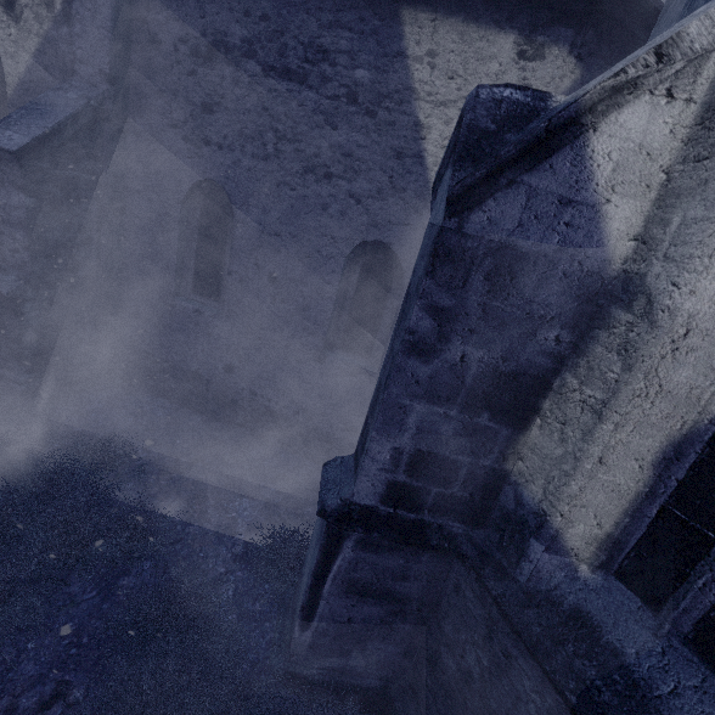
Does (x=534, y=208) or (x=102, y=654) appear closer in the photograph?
(x=534, y=208)

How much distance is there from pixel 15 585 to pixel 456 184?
216 inches

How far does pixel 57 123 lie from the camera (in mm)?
5419

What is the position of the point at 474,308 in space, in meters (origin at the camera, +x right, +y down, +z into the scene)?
(0.76, -0.32, 2.50)

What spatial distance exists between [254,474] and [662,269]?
6147 millimetres

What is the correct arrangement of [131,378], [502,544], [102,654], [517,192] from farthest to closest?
[131,378], [102,654], [502,544], [517,192]

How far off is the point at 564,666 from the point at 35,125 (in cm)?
808

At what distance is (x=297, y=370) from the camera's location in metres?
6.77

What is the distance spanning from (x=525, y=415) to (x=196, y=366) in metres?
6.25

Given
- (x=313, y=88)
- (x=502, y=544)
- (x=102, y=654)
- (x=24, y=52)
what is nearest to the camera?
(x=502, y=544)

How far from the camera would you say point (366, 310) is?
6.30 meters

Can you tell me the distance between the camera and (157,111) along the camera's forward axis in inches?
240

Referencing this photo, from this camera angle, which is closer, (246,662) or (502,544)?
(502,544)

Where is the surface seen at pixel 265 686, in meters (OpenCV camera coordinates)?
(-0.93, 3.34, 3.93)

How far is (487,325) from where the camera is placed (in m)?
2.54

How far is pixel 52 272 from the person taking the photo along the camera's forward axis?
239 inches

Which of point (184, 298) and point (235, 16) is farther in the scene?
point (184, 298)

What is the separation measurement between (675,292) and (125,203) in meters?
7.67

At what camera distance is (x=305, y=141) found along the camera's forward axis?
5596 mm

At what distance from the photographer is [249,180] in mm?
6002

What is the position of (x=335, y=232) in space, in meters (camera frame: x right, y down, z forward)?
(-0.33, -1.86, 5.86)

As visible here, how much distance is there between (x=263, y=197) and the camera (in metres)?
6.02

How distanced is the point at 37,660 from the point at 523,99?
6.03 metres
